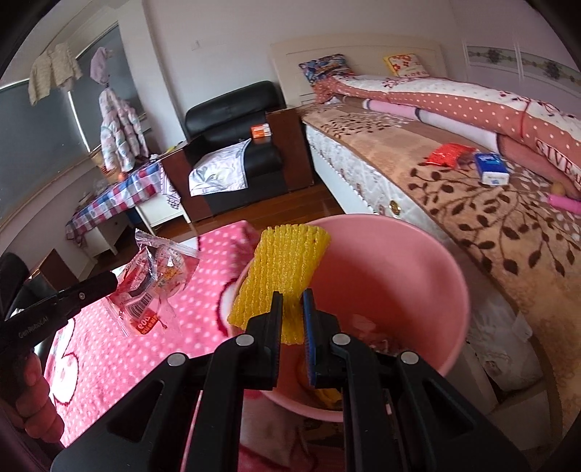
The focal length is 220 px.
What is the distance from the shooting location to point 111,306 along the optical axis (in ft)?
0.432

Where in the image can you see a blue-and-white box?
(491, 169)

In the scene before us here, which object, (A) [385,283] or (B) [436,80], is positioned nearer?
(A) [385,283]

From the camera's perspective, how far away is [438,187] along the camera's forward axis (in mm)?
314

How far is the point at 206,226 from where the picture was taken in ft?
4.822

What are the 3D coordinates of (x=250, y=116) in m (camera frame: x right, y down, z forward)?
(-0.318, -0.962, 1.540)

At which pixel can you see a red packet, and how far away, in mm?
(449,154), 313 mm

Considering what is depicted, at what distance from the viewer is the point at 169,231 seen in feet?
5.171

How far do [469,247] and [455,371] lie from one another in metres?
0.234

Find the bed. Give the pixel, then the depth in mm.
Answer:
(472, 203), 252 mm

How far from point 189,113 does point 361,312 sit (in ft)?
6.414

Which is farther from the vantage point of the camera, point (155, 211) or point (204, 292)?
point (155, 211)

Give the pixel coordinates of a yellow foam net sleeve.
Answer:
(283, 269)

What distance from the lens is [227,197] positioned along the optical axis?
141.2 centimetres

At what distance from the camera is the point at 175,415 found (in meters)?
0.044

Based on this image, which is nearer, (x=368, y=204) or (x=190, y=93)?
(x=368, y=204)

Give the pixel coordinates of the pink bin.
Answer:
[399,276]

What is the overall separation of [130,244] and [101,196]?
20.88 inches

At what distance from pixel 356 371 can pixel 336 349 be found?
0.014 m

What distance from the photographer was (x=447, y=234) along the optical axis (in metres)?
0.293

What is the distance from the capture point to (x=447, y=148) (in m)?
0.316

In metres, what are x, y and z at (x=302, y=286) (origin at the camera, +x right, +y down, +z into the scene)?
(0.006, 0.027, 0.129)
